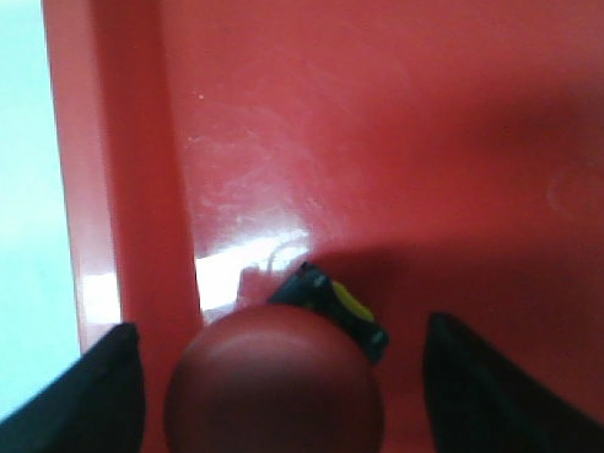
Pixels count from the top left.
Relative to the camera, the spot at <38, 112> sits at a depth of 19.6 cm.
Measured in 3D, the distance from the spot at <548, 429> to the spot at <27, 17> is 19.3 cm.
A string stretched from the spot at <459, 351> to the spot at <63, 79> would measure 12.2 cm.
Measured in 3D, the distance from the spot at <38, 112> to the spot at <519, 98> is 15.1 cm.
The distance between the lens and the spot at <63, 79> is 15.8 cm.
The scene depth at the spot at <406, 43> is 17.9 cm.
From the lens, the spot at <27, 17> is about 19.5 cm away.
Of the two, the spot at <519, 98> and the spot at <548, 429>, the one nearest the camera is the spot at <548, 429>.
